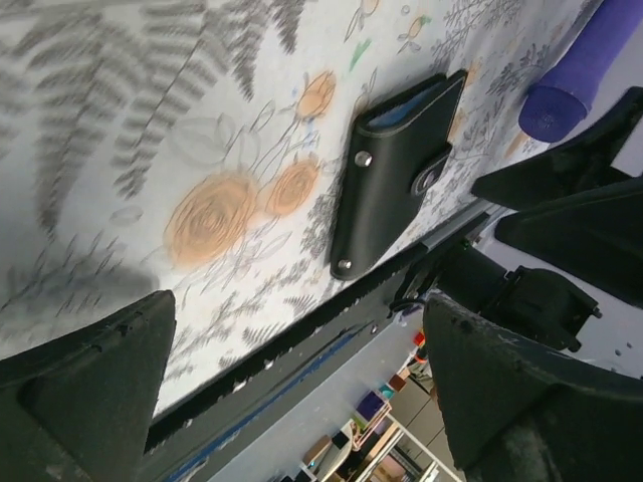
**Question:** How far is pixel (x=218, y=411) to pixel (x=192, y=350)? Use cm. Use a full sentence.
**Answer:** As the crow flies, pixel (x=218, y=411) to pixel (x=192, y=350) is 9.0 cm.

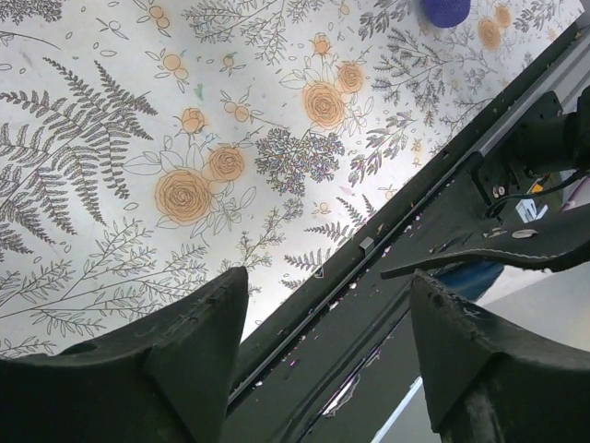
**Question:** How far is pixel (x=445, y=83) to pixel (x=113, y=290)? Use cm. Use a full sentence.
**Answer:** As the crow flies, pixel (x=445, y=83) to pixel (x=113, y=290) is 37.5 cm.

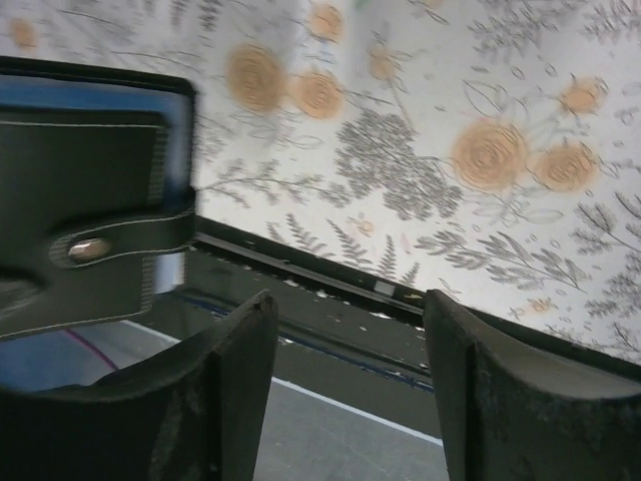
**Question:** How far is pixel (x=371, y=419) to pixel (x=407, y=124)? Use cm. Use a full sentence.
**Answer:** As the crow flies, pixel (x=371, y=419) to pixel (x=407, y=124) is 27.8 cm.

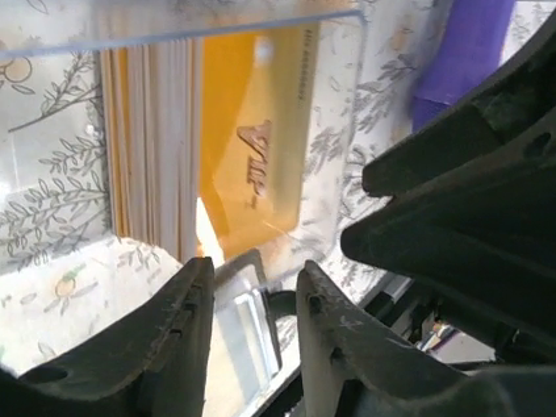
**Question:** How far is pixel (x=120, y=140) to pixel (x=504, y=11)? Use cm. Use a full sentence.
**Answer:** As the crow flies, pixel (x=120, y=140) to pixel (x=504, y=11) is 23.6 cm.

